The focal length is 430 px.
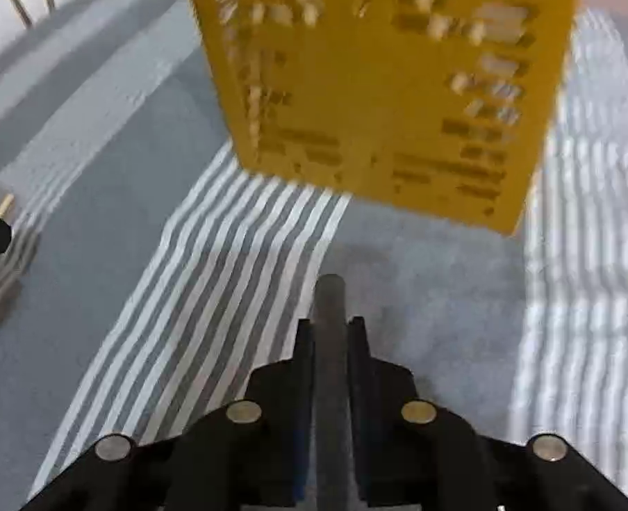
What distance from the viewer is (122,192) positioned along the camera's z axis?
23.8 cm

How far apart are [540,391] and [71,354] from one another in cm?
20.9

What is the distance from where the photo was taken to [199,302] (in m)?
0.191

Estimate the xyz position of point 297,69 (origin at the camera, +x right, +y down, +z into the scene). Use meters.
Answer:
(-0.007, -0.078, 0.167)

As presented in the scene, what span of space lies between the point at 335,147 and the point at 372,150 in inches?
0.72

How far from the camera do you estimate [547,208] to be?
195 millimetres

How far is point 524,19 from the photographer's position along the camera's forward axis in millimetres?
112

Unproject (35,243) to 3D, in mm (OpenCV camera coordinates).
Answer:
(-172, -4, 224)

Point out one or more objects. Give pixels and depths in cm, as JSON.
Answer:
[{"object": "dark handle", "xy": [330, 388], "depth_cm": 12.1}]

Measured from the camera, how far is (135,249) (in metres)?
0.213

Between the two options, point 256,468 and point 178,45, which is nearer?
point 256,468

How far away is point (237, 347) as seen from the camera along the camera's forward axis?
0.176 m

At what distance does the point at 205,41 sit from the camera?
0.173m

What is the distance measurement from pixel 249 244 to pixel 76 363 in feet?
0.345

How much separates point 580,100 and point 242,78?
0.743 feet

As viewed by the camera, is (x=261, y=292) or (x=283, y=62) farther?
(x=261, y=292)

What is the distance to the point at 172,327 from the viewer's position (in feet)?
0.607

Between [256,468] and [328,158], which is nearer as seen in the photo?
[256,468]
